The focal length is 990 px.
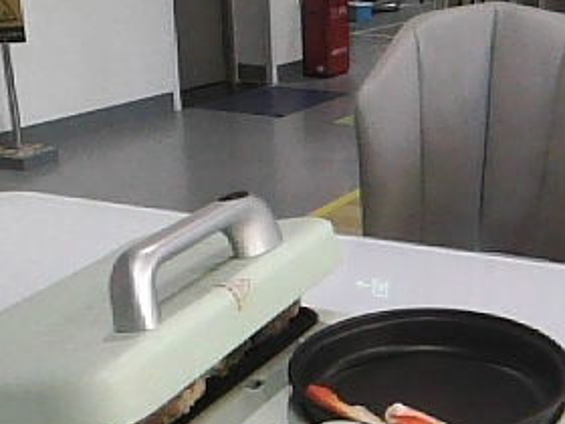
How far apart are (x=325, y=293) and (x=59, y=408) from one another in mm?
431

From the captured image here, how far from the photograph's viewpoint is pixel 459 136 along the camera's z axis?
1.855 m

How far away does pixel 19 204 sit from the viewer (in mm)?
1201

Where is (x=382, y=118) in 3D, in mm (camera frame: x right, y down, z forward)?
(181, -170, 1809)

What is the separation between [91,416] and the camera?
473mm

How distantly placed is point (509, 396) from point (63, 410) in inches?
9.83

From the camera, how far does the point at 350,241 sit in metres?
1.030

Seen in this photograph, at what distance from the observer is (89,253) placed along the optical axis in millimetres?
1021

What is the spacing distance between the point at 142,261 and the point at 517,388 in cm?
23.1

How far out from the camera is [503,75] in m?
1.834

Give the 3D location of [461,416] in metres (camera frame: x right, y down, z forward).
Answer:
(0.099, 0.115, 0.544)

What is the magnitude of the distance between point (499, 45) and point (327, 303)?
1.116 m

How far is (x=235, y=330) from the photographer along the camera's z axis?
54.6cm

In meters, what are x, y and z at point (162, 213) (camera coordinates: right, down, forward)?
(-0.133, 0.002, 1.147)

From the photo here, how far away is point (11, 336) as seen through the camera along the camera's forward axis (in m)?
0.558

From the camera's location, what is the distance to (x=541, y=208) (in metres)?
1.805
